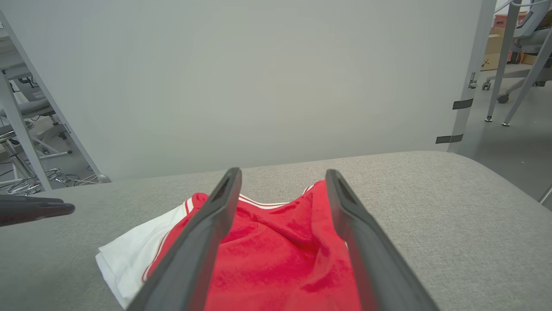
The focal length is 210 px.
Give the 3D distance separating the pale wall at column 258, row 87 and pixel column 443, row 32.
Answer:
The estimated distance from pixel column 443, row 32 to the pale wall at column 258, row 87 is 42.1 cm.
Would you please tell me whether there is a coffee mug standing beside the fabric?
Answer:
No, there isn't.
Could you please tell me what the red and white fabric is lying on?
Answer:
The red and white fabric is lying on a grey surface.
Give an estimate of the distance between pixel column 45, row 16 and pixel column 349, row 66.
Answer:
Measured in 3D, the distance from pixel column 45, row 16 to pixel column 349, row 66 is 80.2 cm.
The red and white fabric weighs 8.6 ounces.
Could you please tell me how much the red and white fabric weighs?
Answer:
8.6 ounces
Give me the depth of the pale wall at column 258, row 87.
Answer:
In camera coordinates, the pale wall at column 258, row 87 has a depth of 54.4 cm.
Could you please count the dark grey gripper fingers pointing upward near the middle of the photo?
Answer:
There are two dark grey gripper fingers near the middle.
